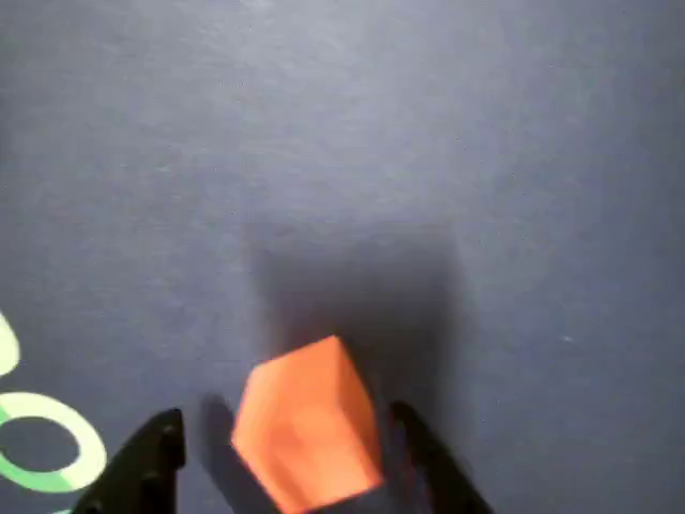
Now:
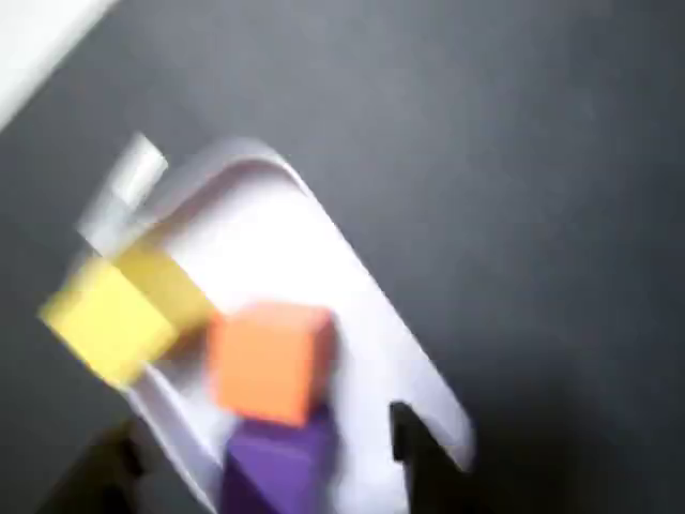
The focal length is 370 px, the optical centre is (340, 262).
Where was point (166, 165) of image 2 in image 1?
out of view
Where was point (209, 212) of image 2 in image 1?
out of view
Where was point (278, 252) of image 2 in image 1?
out of view
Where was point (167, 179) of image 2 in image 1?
out of view
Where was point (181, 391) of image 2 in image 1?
out of view
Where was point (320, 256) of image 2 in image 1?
out of view
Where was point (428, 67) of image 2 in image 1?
out of view
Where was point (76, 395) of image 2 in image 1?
out of view
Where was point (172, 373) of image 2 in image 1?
out of view
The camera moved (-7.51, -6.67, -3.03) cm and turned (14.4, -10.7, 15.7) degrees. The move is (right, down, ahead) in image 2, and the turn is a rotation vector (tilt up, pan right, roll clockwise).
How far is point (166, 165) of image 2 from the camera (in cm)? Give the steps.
Match in image 1: out of view, so can't triangulate
Depth ≈ 12.9 cm
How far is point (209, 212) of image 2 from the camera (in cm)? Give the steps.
Match in image 1: out of view, so can't triangulate
Depth ≈ 12.7 cm
